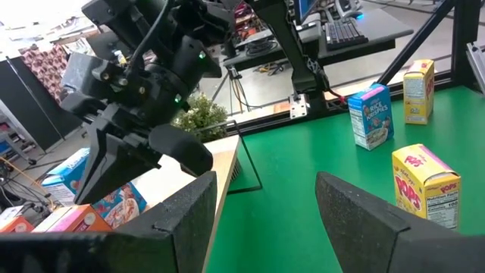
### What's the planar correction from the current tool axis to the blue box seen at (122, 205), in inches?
7.4 inches left and 6.1 inches down.

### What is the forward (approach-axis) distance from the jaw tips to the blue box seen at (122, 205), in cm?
About 20.0 centimetres.

